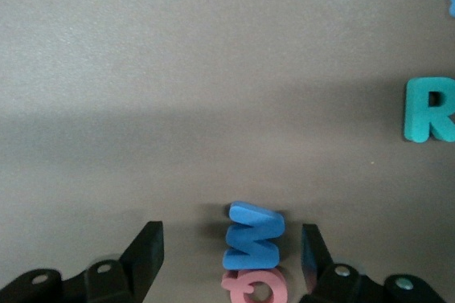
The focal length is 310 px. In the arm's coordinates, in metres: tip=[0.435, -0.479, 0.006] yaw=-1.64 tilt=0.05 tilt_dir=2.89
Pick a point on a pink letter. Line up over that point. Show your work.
Pink letter: at (257, 290)
Spot straight below the gripper: (232, 237)
Offset right in the image ≈ 0.014 m
Offset up in the image ≈ -0.039 m
Image right, in the arm's axes = (cos(yaw), sin(yaw)) = (cos(-1.64), sin(-1.64)) = (-0.069, -0.998)
Image up, in the arm's axes = (-sin(yaw), cos(yaw)) = (0.998, -0.069)
Move = offset right × image right + offset up × image up = 0.014 × (-0.069, -0.998) + (-0.039) × (0.998, -0.069) = (-0.040, -0.011) m
New position = tip + move = (0.435, -0.479) + (-0.040, -0.011) = (0.395, -0.490) m
Distance to move = √((-0.040)² + (-0.011)²) = 0.041 m
Already lined up (within 0.02 m)? 0.041 ≥ 0.02, so no
